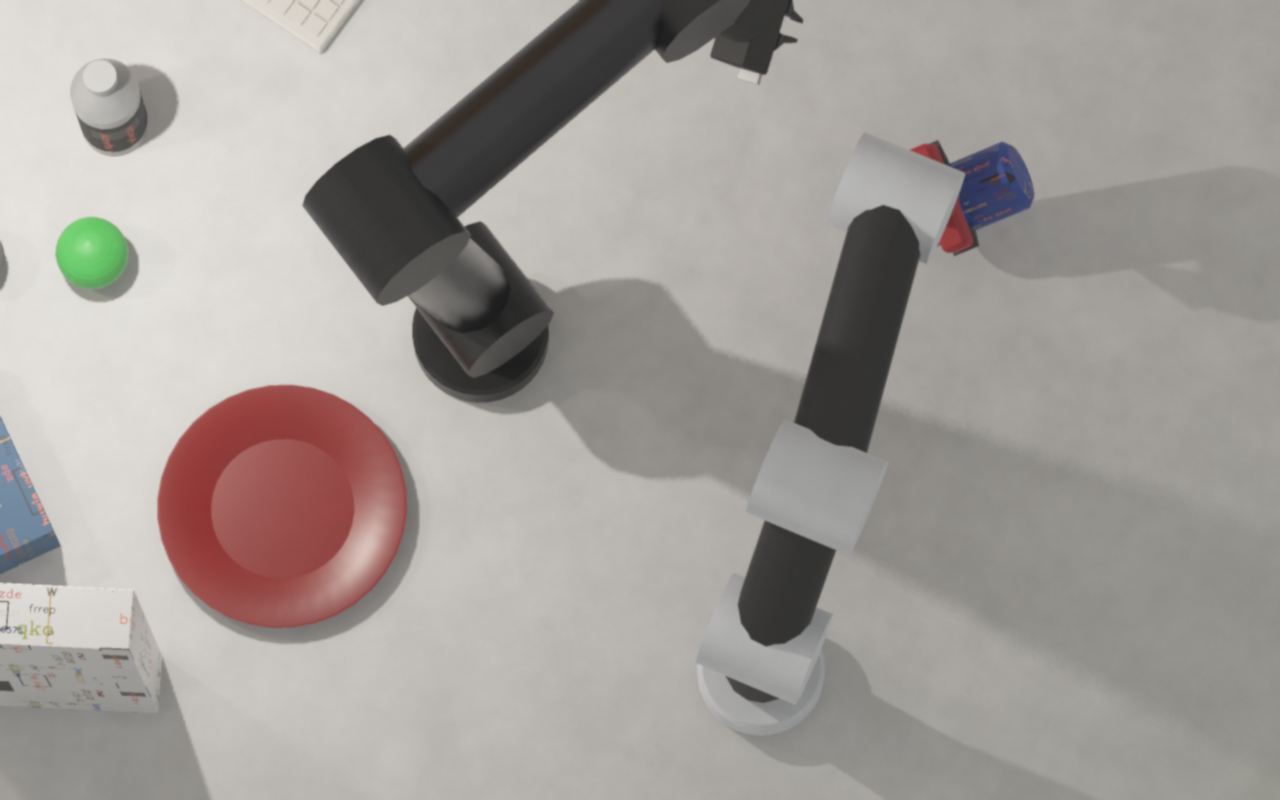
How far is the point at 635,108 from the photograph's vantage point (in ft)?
16.217

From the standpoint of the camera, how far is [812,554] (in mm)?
4526

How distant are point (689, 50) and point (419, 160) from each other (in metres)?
0.295

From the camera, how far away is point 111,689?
15.422 ft

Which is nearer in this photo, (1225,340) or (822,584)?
(822,584)

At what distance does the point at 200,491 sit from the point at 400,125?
0.394m

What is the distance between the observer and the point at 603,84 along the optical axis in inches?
173.97

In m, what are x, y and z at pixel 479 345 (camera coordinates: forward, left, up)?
(4.709, 0.142, 0.048)

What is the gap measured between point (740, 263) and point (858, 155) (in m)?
0.329

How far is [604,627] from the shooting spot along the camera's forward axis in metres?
4.821

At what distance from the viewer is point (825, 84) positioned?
494.9 cm

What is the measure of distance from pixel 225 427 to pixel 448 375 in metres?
0.210

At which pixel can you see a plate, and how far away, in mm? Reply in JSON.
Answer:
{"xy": [281, 506], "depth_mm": 4845}

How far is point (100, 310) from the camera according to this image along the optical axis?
16.057ft

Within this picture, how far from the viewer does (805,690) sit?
477.2 centimetres

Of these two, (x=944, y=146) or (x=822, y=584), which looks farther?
(x=944, y=146)

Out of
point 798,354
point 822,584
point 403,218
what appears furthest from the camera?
point 798,354

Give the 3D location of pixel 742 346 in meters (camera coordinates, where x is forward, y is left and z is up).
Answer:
(4.887, -0.094, 0.049)
